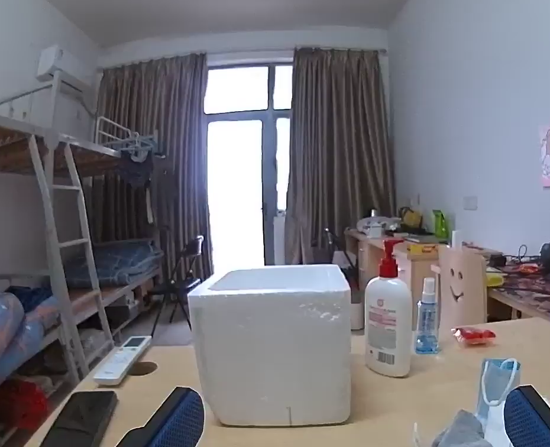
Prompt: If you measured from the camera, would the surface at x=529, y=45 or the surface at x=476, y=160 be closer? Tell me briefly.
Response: Pretty sure it's the surface at x=529, y=45.

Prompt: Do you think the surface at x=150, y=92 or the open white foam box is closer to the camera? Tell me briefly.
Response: That's the open white foam box.

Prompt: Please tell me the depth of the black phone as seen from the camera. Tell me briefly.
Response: 35.1 cm, roughly.

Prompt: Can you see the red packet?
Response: yep

